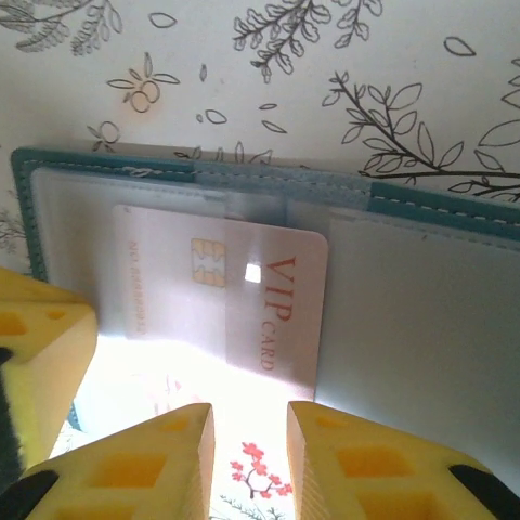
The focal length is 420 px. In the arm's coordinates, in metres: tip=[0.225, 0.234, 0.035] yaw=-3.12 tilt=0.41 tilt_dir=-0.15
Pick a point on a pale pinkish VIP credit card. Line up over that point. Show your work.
Pale pinkish VIP credit card: pixel (232, 289)
Spot straight below the gripper: (273, 382)
Gap right in the picture ≈ -0.011 m
Gap up in the picture ≈ 0.023 m
Picture right, in the arm's axes = (cos(yaw), sin(yaw)) = (cos(-3.12), sin(-3.12)) = (-1.000, -0.022)
Picture up, in the arm's axes = (-sin(yaw), cos(yaw)) = (0.022, -1.000)
Move = gap right × picture right + gap up × picture up = -0.011 × (-1.000, -0.022) + 0.023 × (0.022, -1.000) = (0.012, -0.023) m
New position = tip + move = (0.225, 0.234) + (0.012, -0.023) = (0.237, 0.211) m
Length of the move = √(0.012² + (-0.023)²) = 0.026 m
Lined up before the move (within 0.02 m)? 0.026 ≥ 0.02, so no
